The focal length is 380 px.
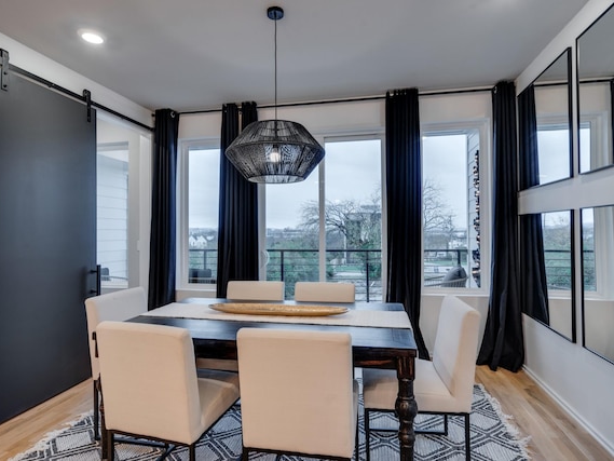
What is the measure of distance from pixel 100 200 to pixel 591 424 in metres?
5.06

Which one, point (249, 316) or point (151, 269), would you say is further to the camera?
point (151, 269)

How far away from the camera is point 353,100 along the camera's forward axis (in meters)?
4.00

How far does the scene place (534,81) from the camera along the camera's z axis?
10.3 feet

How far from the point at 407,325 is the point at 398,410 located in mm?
512

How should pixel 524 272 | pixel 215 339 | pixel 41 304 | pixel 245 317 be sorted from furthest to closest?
pixel 524 272
pixel 41 304
pixel 245 317
pixel 215 339

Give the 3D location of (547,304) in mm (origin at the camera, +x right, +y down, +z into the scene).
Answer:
(1890, 585, 3018)

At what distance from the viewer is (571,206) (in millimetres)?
2624

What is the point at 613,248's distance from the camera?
2.12 m

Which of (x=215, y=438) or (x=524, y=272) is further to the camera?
(x=524, y=272)

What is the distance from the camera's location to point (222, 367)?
252 cm

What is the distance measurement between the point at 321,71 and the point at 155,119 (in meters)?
2.09

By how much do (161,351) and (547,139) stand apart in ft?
10.0

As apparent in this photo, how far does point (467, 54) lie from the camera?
307 centimetres

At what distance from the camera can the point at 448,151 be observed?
3.99 metres

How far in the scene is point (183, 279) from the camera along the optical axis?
4.47 metres

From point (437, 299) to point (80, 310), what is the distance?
3317 mm

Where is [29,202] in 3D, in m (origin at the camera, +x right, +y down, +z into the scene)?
(-2.04, -0.21, 2.79)

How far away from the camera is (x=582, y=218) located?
250 centimetres

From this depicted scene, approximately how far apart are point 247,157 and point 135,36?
138 centimetres

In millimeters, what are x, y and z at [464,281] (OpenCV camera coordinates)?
(1613, 519, 3925)

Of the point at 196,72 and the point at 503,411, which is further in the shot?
the point at 196,72

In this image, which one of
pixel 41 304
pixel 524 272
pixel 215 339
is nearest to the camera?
pixel 215 339
